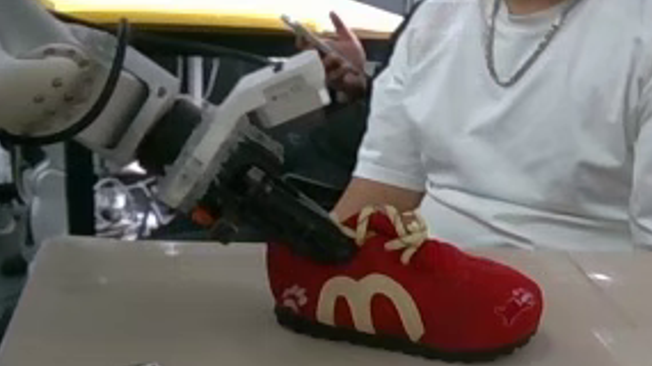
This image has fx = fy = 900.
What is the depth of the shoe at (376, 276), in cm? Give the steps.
Actual span ≈ 15.5 cm
Endpoints: (269, 257), (541, 307)
Span in pixels = sqrt((541 - 269)^2 + (307 - 257)^2) = 277 px
Distance from the camera = focal length * actual span / span in pixels = 900 * 15.5 / 277 = 50.4 cm
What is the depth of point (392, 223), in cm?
50.5
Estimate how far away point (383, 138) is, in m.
1.010
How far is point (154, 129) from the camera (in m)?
0.514
